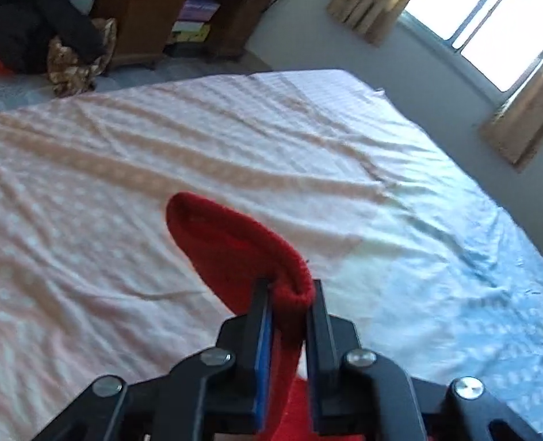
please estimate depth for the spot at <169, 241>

12.2 in

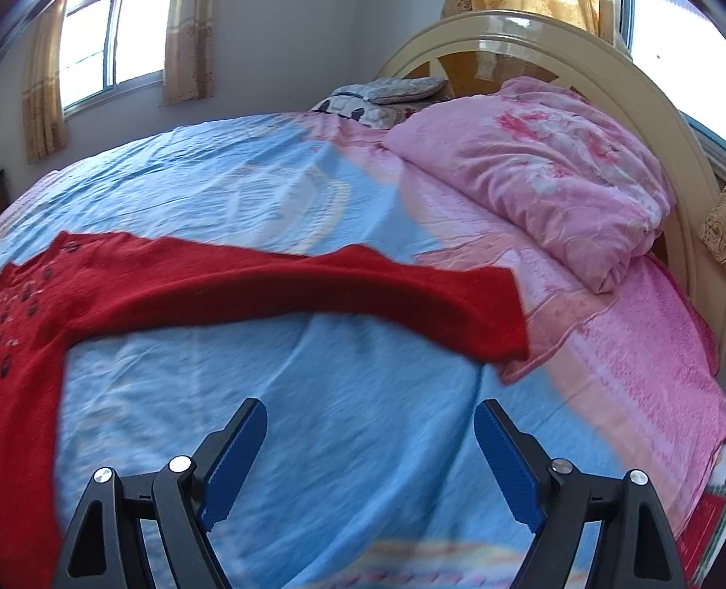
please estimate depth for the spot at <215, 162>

19.3 in

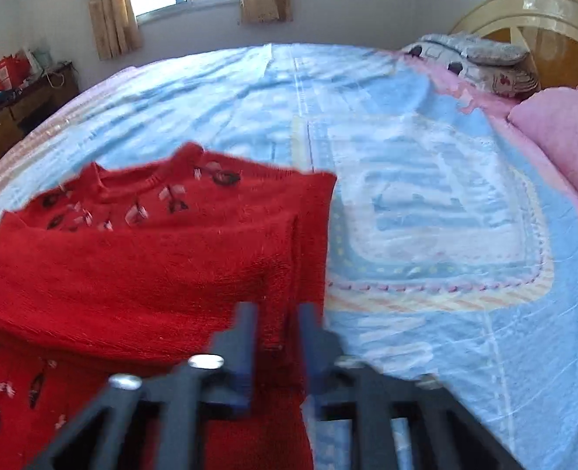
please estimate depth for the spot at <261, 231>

6.2 in

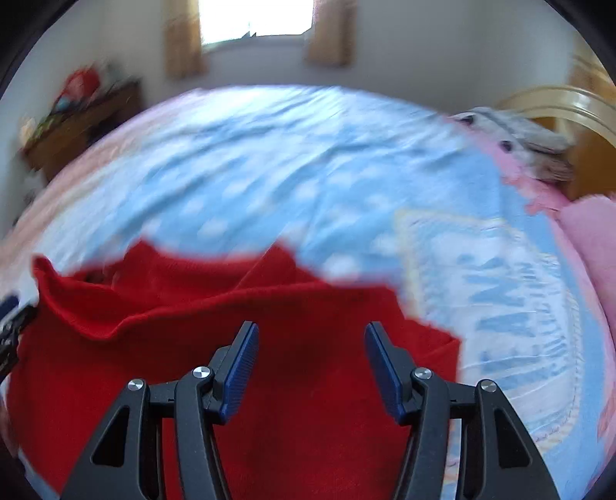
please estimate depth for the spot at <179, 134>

16.6 in

